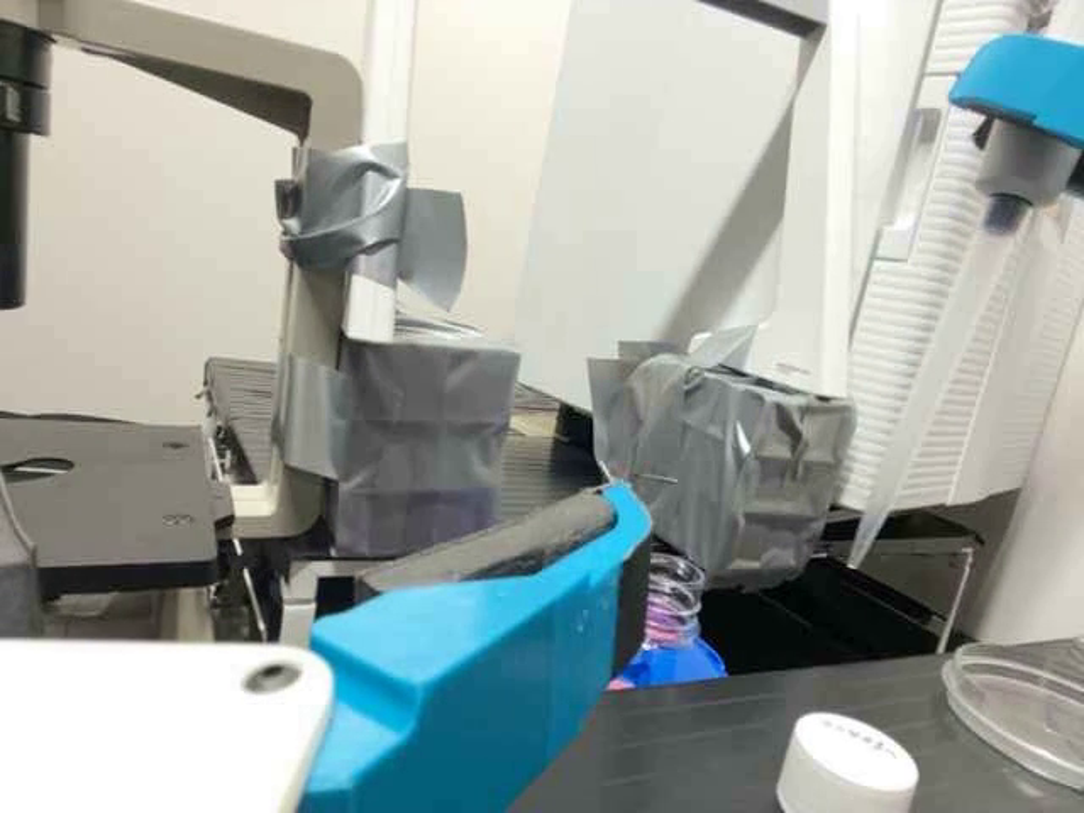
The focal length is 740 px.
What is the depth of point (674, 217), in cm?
57.8
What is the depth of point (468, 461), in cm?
38.6
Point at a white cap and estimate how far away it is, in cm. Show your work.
Pixel: (840, 766)
Edge pixels: (785, 763), (913, 763)
Size in pixels = 913 − 785 = 128 px
Real size ≈ 4.0 cm
Depth = focal length × real size / size in pixels = 740 × 4.0 / 128 = 23.1 cm
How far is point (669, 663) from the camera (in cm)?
33.4
